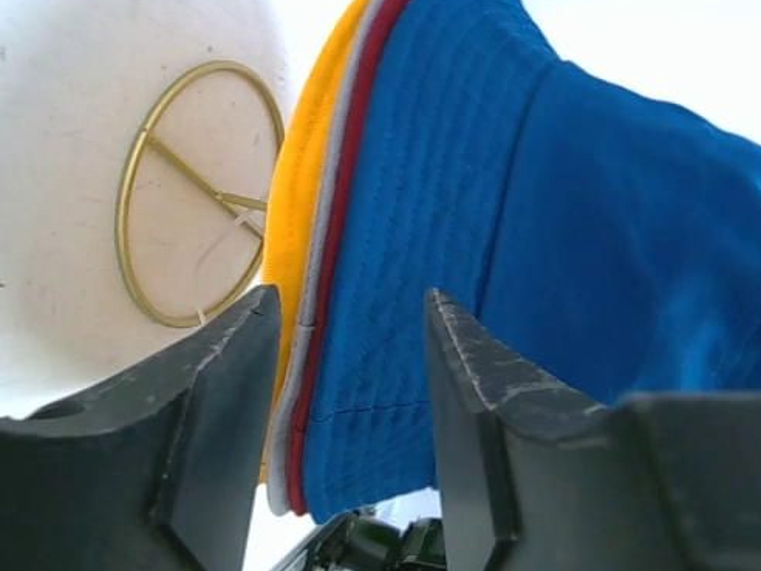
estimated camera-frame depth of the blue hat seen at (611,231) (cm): 20.7
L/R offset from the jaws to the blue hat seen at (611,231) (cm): right by 8.7
